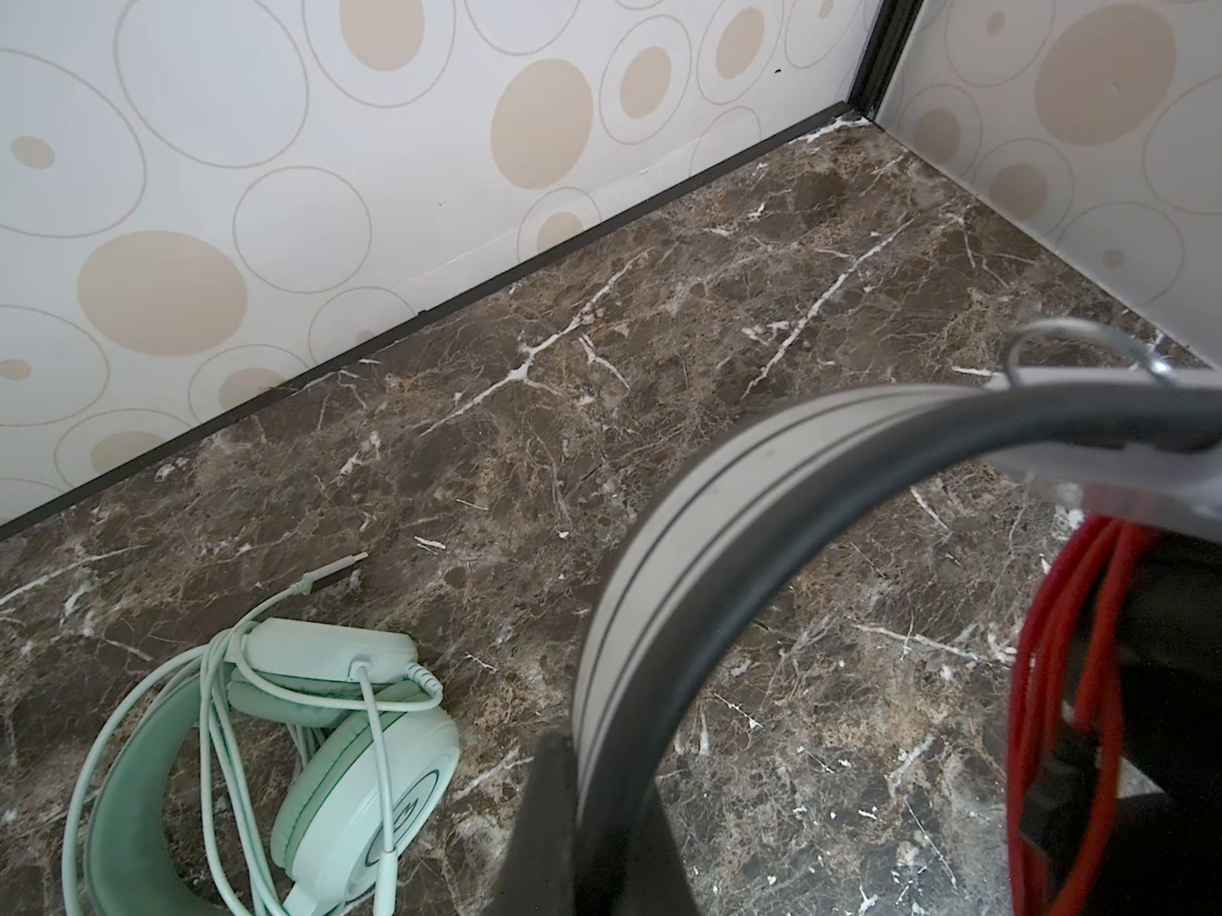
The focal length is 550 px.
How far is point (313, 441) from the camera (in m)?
0.466
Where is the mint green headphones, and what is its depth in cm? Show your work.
Position in the image: (295, 672)
Opposite edges: (65, 906), (441, 691)
Size in the image = sqrt((441 - 65)**2 + (906 - 691)**2) = 433 px
Real size ~ 23.5 cm
Distance = focal length * real size / size in the image = 550 * 23.5 / 433 = 29.8 cm
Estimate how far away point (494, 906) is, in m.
0.063
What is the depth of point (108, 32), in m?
0.303
